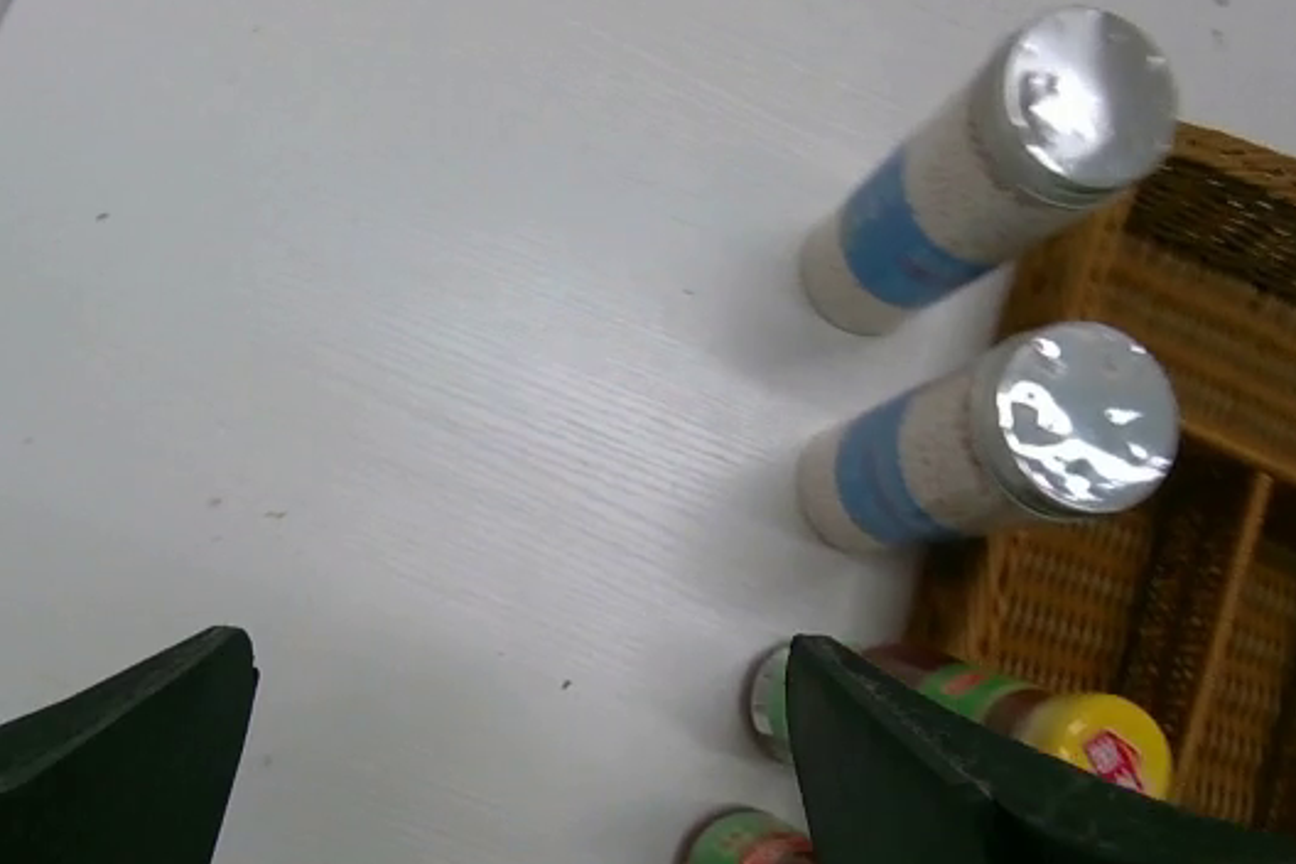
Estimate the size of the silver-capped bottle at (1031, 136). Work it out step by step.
Physical span ≈ 15.3 cm
Edges: (808, 292), (1157, 50)
Apparent span = √((1157 - 808)² + (292 - 50)²) = 425 px
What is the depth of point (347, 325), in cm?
39.7
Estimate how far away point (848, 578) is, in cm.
41.9
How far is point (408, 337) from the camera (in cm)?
40.1
